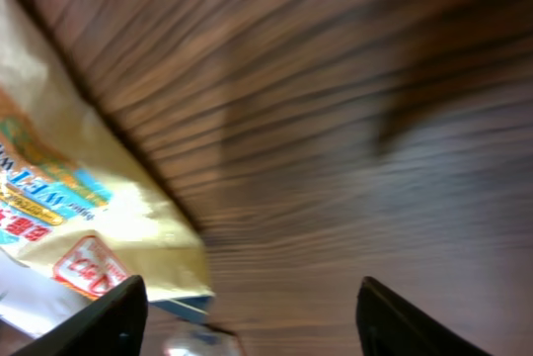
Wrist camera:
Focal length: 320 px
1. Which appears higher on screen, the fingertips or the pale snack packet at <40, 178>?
The pale snack packet at <40, 178>.
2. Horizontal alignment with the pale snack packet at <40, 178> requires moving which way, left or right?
Left.
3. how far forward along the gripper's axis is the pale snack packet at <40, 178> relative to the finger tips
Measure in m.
0.053 m.
